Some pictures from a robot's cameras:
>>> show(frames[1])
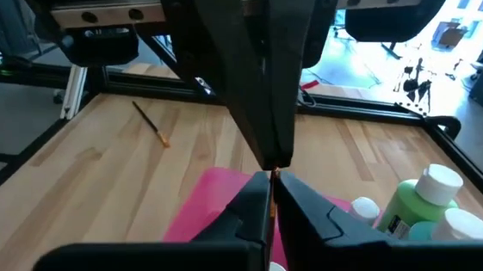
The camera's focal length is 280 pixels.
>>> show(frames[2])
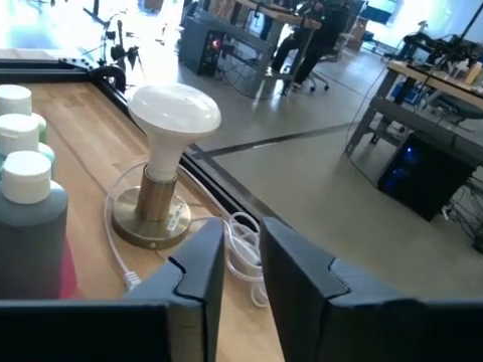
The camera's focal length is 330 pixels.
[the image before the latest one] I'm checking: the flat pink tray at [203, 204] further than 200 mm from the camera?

Yes

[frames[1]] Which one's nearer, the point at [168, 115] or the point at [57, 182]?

Looks like the point at [57, 182].

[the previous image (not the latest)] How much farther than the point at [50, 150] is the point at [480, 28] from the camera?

Just about 3213 mm.

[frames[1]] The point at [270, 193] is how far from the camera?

91 mm or so.

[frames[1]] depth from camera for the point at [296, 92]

Around 90 mm.

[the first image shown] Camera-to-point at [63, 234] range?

327 mm from the camera.

